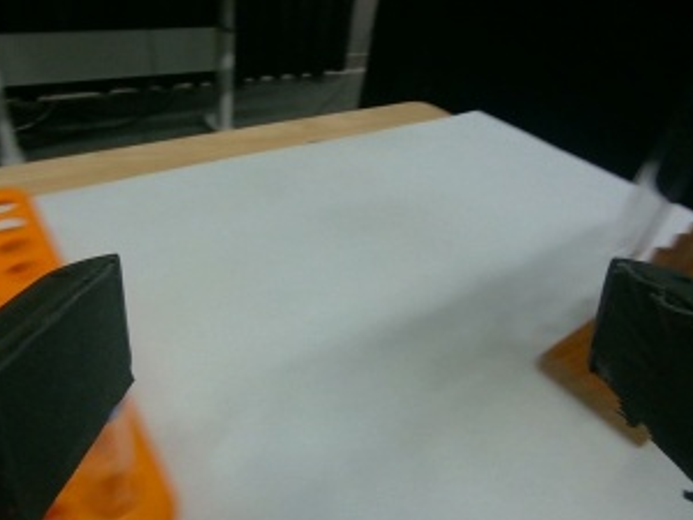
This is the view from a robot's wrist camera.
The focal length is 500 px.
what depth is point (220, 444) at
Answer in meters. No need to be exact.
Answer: 0.24
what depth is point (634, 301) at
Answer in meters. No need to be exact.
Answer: 0.08
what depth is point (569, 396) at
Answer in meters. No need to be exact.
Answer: 0.31
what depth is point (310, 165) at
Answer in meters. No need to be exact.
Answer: 0.49
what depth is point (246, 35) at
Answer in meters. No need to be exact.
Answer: 2.27
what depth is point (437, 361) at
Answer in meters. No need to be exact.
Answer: 0.31
